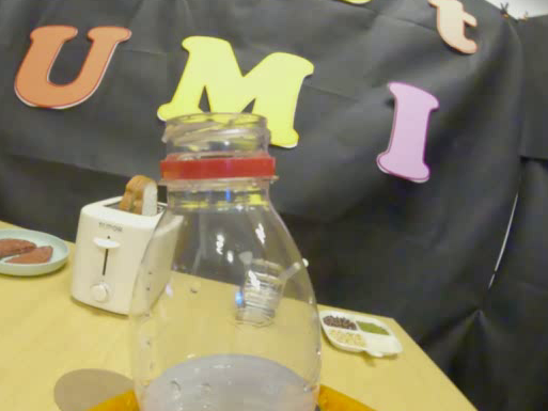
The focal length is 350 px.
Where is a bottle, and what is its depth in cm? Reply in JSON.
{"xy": [226, 326], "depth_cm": 8.8}
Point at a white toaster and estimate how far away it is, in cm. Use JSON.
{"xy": [111, 256], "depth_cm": 46.8}
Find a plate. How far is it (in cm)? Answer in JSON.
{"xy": [18, 251], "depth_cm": 59.0}
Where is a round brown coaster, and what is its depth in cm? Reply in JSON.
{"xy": [90, 390], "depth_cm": 32.7}
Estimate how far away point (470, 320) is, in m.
0.884
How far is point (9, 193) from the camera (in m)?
0.800
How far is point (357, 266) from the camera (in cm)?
84.2
